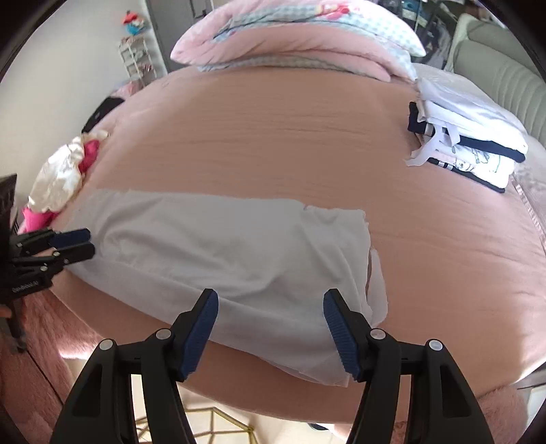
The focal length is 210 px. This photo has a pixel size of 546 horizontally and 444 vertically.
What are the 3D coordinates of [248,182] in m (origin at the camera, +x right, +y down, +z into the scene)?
(-0.029, -0.065, 0.245)

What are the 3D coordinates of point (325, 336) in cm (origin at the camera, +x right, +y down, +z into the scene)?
(3.2, 6.1, 11.7)

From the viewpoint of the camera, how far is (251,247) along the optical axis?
0.157 m

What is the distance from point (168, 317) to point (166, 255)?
54 millimetres

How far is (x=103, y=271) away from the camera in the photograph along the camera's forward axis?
0.175 meters

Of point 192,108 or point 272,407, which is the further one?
point 192,108

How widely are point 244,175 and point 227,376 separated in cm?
22.1

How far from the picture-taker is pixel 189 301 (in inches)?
5.63

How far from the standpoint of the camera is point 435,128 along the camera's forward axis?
0.193m

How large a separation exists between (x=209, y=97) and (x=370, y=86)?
1.474 feet

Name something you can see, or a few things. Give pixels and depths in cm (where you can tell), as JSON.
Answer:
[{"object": "white wall", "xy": [61, 68]}, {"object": "long pale-grey cloth garment", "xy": [218, 246], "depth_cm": 16.4}, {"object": "bed", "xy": [290, 143], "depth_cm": 28.4}]

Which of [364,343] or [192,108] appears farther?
[192,108]

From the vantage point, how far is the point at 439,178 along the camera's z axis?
220 mm

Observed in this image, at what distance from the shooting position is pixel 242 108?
15.10 inches

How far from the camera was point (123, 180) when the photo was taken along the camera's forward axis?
11.74 inches

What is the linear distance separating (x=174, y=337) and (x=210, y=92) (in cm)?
64.8

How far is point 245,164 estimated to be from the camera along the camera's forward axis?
26.6 centimetres
